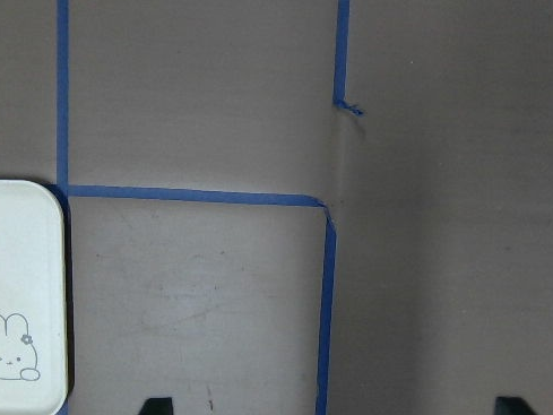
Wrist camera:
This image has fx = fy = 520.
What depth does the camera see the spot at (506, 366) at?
18.5 in

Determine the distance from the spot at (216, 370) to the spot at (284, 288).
3.9 in

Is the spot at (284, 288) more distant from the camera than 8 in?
yes

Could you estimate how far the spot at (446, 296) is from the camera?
18.4 in

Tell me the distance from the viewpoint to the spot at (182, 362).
19.0 in

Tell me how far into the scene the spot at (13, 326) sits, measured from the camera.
19.1 in

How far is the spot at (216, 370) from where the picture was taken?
19.0 in

